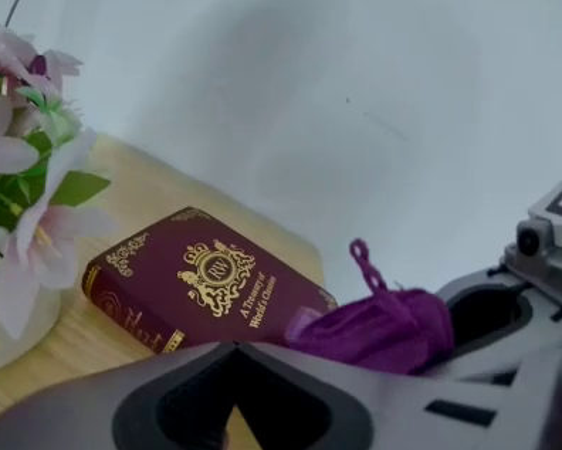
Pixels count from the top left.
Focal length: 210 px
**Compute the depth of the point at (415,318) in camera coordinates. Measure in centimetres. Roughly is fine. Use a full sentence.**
Seen from the camera, the point at (415,318) lies at a depth of 9 cm.

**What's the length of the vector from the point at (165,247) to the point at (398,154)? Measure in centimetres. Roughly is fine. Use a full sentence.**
The distance from the point at (165,247) to the point at (398,154) is 42 cm.

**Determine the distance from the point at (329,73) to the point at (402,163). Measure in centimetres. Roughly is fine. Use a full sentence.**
The point at (329,73) and the point at (402,163) are 21 cm apart.

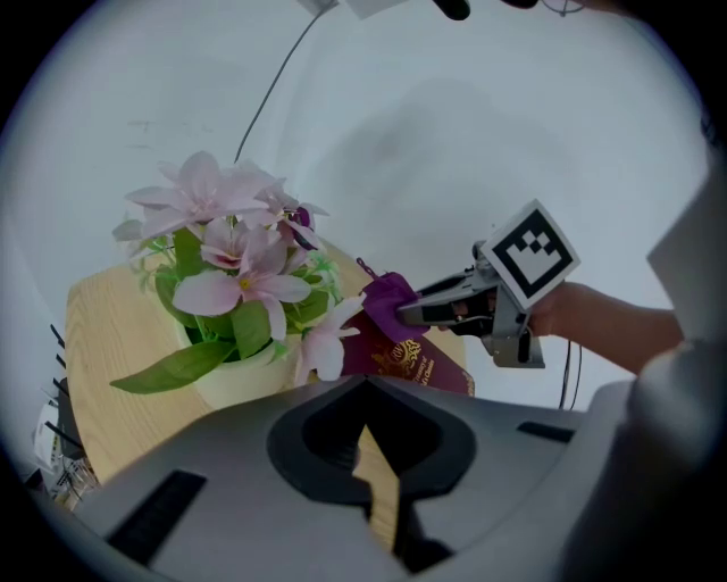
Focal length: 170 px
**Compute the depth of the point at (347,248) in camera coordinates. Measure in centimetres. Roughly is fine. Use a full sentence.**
Seen from the camera, the point at (347,248) lies at a depth of 51 cm.

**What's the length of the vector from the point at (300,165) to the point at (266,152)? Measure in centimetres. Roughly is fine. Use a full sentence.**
The distance from the point at (300,165) to the point at (266,152) is 11 cm.

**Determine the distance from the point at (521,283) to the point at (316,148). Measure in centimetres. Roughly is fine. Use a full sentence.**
The point at (521,283) and the point at (316,148) are 60 cm apart.

